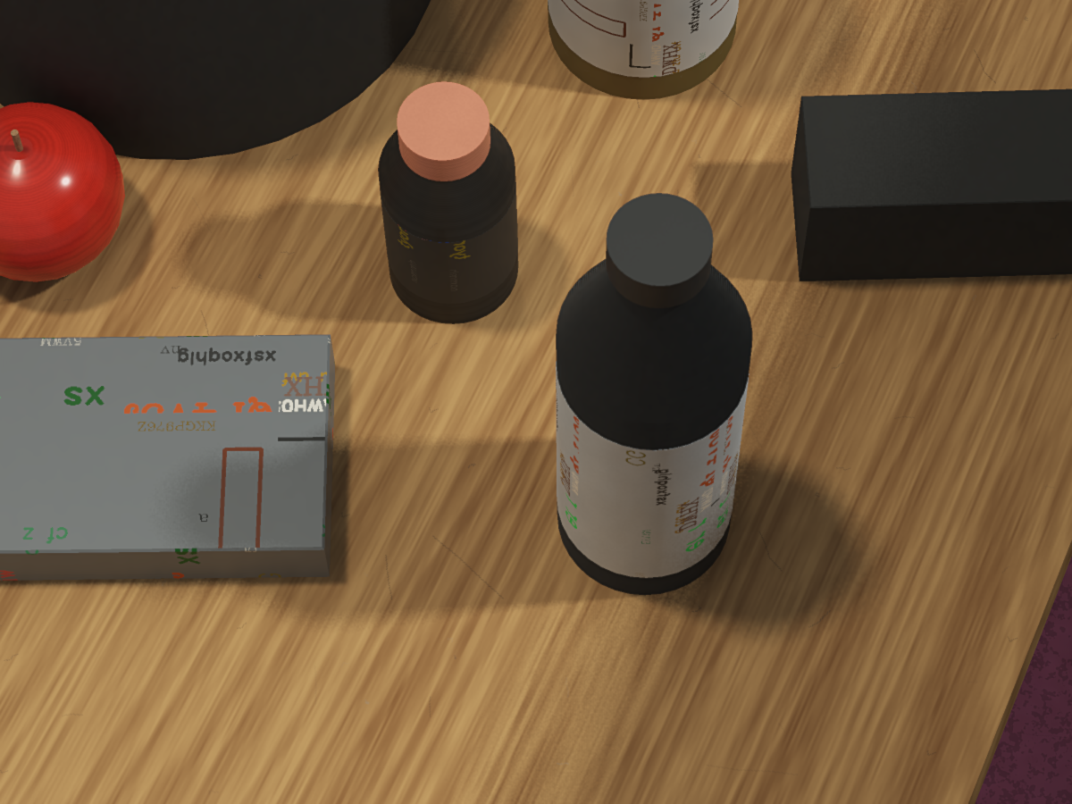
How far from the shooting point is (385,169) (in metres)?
0.944

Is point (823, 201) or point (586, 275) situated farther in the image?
point (823, 201)

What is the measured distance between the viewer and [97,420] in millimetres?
957

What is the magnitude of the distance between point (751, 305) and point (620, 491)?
143 mm

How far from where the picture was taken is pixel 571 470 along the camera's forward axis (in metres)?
0.897

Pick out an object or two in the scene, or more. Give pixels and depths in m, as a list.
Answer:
- bottle [650,401]: 0.831 m

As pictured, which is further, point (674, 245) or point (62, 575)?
point (62, 575)

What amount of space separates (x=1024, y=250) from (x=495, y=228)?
0.187m

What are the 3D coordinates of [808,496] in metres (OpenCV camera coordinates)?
(0.093, 0.032, 0.969)

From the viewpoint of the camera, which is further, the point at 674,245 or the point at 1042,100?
the point at 1042,100

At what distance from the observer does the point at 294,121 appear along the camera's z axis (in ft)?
3.374

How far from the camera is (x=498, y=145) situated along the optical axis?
0.942m

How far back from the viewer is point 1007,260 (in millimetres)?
996

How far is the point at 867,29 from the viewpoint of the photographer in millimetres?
1053

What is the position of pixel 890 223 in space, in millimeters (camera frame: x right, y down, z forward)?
(121, -61, 971)

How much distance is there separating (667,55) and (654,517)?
0.200 meters

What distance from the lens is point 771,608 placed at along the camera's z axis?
0.950 m

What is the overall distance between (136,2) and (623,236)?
225 mm
